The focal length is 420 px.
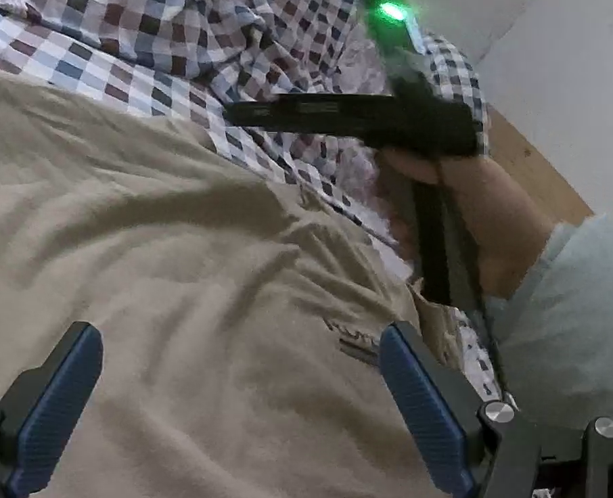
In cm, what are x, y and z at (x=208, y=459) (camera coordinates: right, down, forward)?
(-4.1, 9.7, 16.9)

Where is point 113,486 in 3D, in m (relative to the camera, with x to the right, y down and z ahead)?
(-0.067, 0.091, 0.126)

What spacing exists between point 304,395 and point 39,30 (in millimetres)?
388

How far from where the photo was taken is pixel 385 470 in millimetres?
269

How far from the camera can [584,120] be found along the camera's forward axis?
1.048 metres

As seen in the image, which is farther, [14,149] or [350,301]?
[350,301]

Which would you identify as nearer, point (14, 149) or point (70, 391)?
point (70, 391)

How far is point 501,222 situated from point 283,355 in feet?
0.558

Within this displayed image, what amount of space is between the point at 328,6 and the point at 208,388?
0.771m

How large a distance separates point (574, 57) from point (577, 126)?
289mm

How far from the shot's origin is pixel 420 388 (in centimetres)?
9.4

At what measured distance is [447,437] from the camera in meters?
0.078

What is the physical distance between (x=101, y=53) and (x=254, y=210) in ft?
0.761

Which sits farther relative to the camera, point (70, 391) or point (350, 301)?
point (350, 301)

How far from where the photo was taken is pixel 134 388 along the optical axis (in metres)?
0.167

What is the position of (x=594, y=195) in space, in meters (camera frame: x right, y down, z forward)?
(0.827, -0.126, 0.971)

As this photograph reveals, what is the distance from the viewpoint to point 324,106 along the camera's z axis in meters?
0.265

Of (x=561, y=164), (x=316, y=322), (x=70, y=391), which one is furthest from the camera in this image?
(x=561, y=164)

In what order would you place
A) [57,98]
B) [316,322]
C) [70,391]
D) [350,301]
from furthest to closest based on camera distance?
[350,301] > [316,322] > [57,98] > [70,391]

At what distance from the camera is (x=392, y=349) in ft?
0.366

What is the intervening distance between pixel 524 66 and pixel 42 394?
1586 millimetres

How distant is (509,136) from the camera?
3.907ft

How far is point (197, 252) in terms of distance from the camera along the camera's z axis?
257 millimetres
